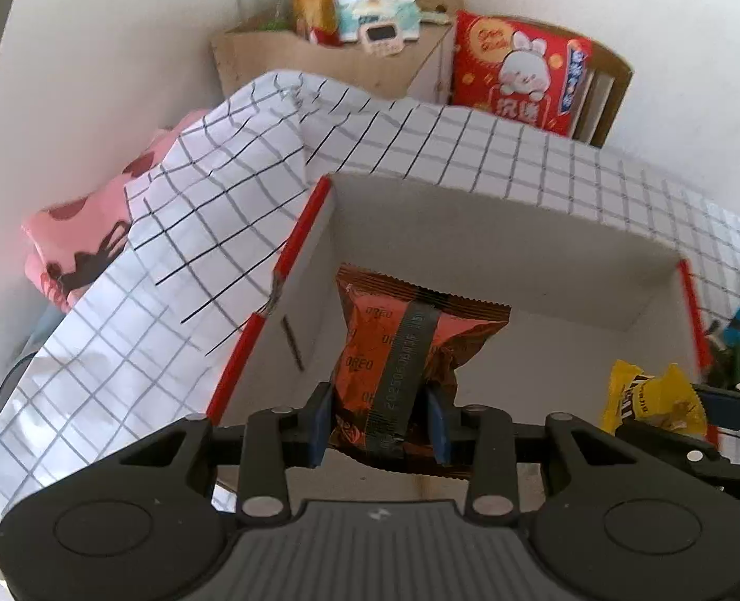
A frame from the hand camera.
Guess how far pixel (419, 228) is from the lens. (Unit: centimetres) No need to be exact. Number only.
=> 28
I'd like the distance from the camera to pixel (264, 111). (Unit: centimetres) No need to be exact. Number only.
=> 44
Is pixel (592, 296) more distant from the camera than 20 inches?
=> no
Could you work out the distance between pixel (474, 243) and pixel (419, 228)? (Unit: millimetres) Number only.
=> 43
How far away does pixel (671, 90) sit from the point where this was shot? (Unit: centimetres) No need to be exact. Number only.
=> 74
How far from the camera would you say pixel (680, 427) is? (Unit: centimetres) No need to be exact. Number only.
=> 13
